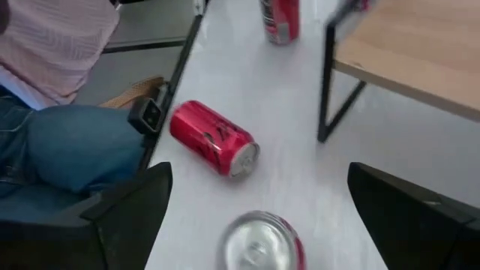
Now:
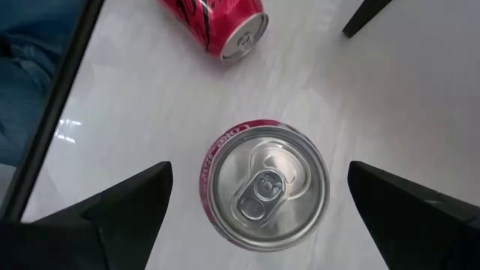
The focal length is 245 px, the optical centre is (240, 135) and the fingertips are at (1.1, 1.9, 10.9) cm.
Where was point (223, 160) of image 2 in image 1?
[226, 242]
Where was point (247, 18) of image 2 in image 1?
[243, 148]
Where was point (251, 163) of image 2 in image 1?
[244, 241]
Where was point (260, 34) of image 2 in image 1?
[257, 156]
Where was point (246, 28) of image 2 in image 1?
[244, 154]
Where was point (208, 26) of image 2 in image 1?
[218, 158]
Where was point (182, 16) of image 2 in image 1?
[202, 155]
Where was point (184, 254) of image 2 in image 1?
out of view
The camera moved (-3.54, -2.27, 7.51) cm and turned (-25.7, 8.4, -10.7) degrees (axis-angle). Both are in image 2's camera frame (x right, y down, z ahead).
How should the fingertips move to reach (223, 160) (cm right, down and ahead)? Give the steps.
Same point in image 1: (226, 242)
Lens distortion: small
Corrected for the turn = (226, 242) rotated by (25.7, -8.4, 10.7) degrees = (183, 120)
Shift in x = 183 − 223 = -40 px
Pixels from centre = 183 − 240 = -57 px
Depth = (focal length × move right − pixels from centre × move ahead) / shift = (245 × (-3.54) − (-57) × 7.51) / (-40) = (-867.3 − (-428.07)) / (-40) = -439.23 / (-40) = 11.0 cm
Right of the camera = (x − centre x) × depth / focal length = (223 − 240) × 11.0 / 245 = -0.8 cm
Down from the camera = (y − centre y) × depth / focal length = (160 − 135) × 11.0 / 245 = 1.1 cm
Offset = (right, down, depth) − fingertips = (-0.8, 1.1, 11.0) − (1.1, 1.9, 10.9) = (-1.9, -0.8, 0.1) cm
Would the fingertips close on that exact spot? yes
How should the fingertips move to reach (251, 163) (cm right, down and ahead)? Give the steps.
Same point in image 1: (244, 241)
Lens distortion: small
Corrected for the turn = (244, 241) rotated by (25.7, -8.4, 10.7) degrees = (200, 122)
Shift in x = 200 − 251 = -51 px
Pixels from centre = 200 − 240 = -40 px
Depth = (focal length × move right − pixels from centre × move ahead) / shift = (245 × (-3.54) − (-40) × 7.51) / (-51) = (-867.3 − (-300.4)) / (-51) = -566.9 / (-51) = 11.1 cm
Right of the camera = (x − centre x) × depth / focal length = (251 − 240) × 11.1 / 245 = 0.5 cm
Down from the camera = (y − centre y) × depth / focal length = (163 − 135) × 11.1 / 245 = 1.3 cm
Offset = (right, down, depth) − fingertips = (0.5, 1.3, 11.1) − (1.1, 1.9, 10.9) = (-0.6, -0.6, 0.2) cm
Would the fingertips close on that exact spot? yes
